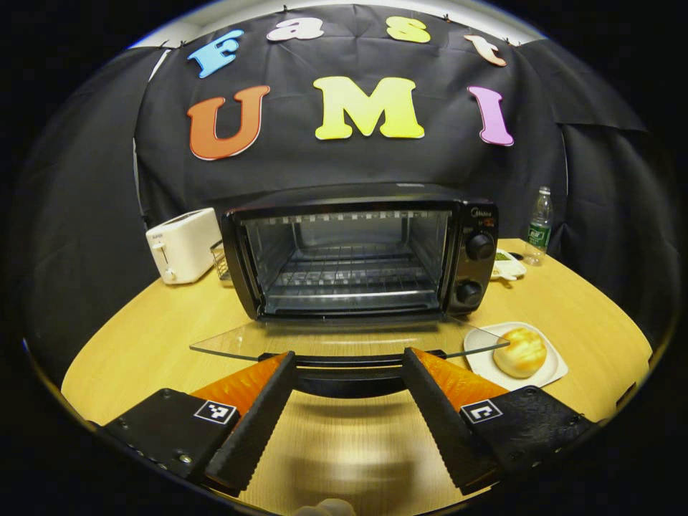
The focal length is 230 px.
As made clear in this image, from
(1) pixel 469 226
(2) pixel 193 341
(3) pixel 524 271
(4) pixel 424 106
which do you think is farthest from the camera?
(4) pixel 424 106

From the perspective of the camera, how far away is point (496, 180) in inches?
23.63

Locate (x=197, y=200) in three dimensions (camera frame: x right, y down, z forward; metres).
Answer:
(-0.471, -0.212, 0.604)

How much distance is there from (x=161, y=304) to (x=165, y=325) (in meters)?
0.095

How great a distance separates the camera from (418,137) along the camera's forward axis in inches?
22.09

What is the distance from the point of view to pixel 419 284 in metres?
0.308

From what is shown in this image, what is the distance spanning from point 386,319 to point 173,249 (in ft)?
1.466

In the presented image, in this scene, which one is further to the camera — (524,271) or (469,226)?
(524,271)

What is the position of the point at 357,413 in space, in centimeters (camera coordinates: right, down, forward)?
(1.2, 17.3, 17.6)

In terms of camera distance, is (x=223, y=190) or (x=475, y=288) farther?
(x=223, y=190)

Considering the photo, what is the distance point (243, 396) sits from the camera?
0.266 feet

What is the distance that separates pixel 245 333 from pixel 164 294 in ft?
0.944

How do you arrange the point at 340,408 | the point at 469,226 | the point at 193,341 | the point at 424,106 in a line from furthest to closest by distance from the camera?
the point at 424,106
the point at 193,341
the point at 469,226
the point at 340,408

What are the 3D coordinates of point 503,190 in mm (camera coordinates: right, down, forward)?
(542, -269, 613)

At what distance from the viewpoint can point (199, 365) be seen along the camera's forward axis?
230 millimetres

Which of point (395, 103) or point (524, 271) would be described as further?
point (395, 103)

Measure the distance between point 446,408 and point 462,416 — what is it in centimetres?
1.0

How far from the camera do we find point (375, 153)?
0.579m

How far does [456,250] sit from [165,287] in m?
0.601

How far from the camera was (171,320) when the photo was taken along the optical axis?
0.316m

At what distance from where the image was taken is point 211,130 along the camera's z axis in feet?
1.724

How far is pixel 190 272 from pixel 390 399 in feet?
1.554

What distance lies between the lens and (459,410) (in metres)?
0.064
